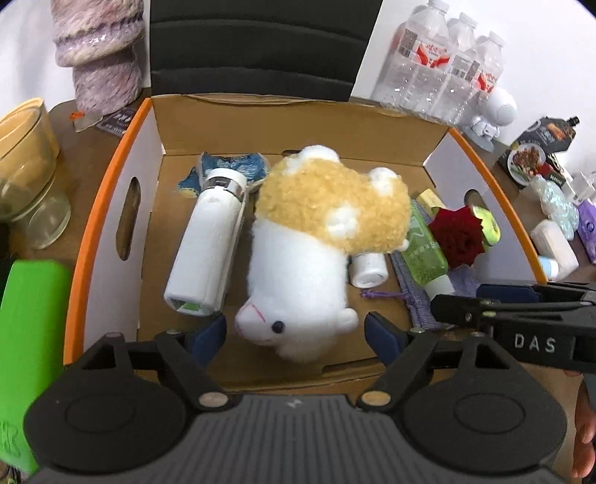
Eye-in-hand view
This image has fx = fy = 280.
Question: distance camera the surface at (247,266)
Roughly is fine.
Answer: 20 cm

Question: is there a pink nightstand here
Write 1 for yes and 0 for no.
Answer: 0

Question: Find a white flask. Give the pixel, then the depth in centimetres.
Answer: (205,242), 15 cm

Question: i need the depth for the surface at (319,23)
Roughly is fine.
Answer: 23 cm

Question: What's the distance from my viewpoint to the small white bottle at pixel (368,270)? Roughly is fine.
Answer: 19 cm

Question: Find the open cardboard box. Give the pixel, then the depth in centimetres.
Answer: (111,223), 14 cm

